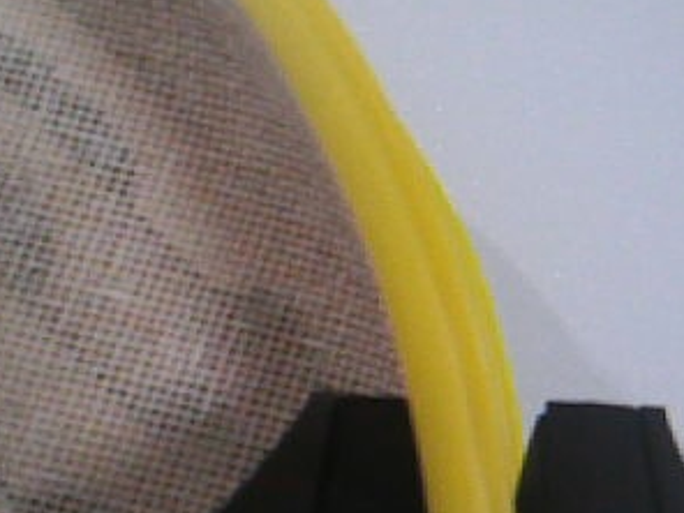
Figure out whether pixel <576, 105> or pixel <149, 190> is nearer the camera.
pixel <149, 190>

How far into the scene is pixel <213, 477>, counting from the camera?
16.5 centimeters

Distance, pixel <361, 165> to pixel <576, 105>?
14.8 centimeters

